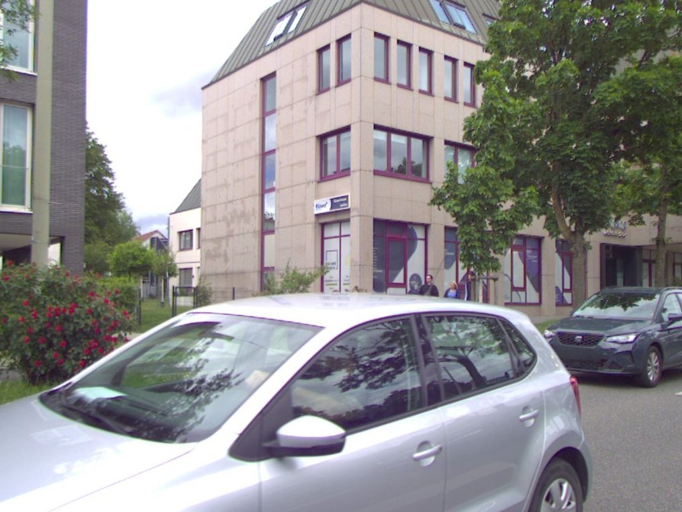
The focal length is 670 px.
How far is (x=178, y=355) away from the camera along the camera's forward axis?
11.7ft

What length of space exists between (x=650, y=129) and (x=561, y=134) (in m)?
3.71

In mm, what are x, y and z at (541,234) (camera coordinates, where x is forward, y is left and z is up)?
(30946, -9008, 897)

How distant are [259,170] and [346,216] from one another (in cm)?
613

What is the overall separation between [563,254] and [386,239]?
11.3 metres

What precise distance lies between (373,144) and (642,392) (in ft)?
64.0

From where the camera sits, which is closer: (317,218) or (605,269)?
(317,218)

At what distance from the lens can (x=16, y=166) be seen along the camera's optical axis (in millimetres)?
16547

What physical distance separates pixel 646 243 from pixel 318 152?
1958 cm

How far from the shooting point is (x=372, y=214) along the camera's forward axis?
23858 mm

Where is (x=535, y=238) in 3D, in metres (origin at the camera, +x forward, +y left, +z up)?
(30.61, -8.63, 0.75)

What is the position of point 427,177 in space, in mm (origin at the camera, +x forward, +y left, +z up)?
(26213, -3323, 2921)

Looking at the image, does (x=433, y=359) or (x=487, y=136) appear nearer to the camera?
(x=433, y=359)

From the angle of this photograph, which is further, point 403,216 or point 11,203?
point 403,216

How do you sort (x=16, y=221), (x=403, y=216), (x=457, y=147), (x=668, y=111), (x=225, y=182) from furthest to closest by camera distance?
(x=225, y=182) > (x=457, y=147) > (x=403, y=216) > (x=668, y=111) > (x=16, y=221)

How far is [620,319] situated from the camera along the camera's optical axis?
10939 mm

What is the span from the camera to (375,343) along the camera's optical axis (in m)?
3.36

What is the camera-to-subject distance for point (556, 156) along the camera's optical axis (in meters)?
18.0

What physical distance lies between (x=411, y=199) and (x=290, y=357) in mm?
21598

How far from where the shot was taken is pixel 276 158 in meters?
27.9

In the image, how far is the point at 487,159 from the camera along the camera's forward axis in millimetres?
15014

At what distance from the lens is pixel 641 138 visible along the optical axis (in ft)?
65.7

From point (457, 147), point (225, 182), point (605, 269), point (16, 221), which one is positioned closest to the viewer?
point (16, 221)
